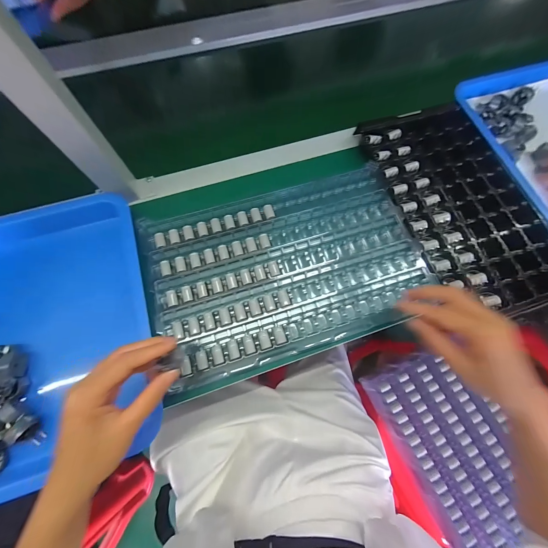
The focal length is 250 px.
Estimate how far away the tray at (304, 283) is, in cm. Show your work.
Opposite edges: (149, 315), (419, 244)
True span ~ 38.6 cm
Apparent span = sqrt((419 - 149)**2 + (315 - 244)**2) = 279 px
Distance = focal length * true span / apparent span = 250 * 38.6 / 279 = 34.6 cm
